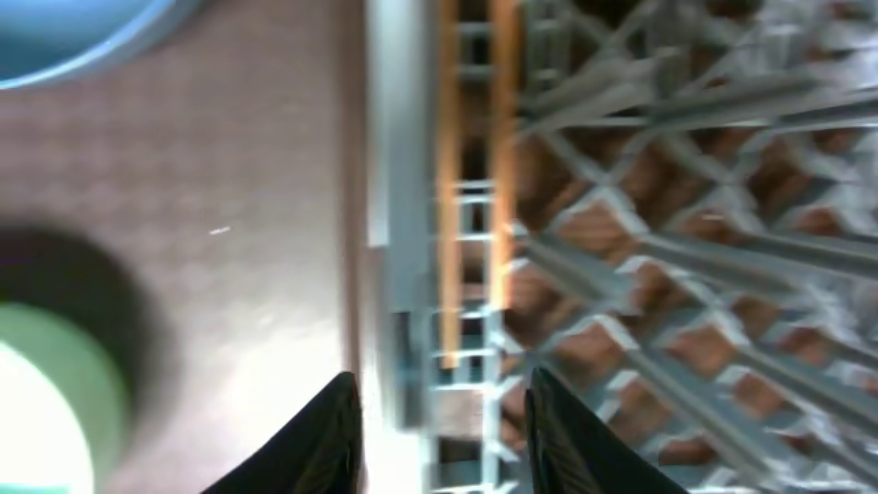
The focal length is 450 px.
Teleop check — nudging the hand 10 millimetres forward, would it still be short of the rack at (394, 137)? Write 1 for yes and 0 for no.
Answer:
1
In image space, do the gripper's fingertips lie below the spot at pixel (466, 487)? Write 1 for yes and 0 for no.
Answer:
0
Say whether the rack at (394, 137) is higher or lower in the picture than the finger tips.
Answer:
higher
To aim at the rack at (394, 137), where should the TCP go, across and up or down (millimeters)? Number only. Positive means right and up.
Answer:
[-9, 52]
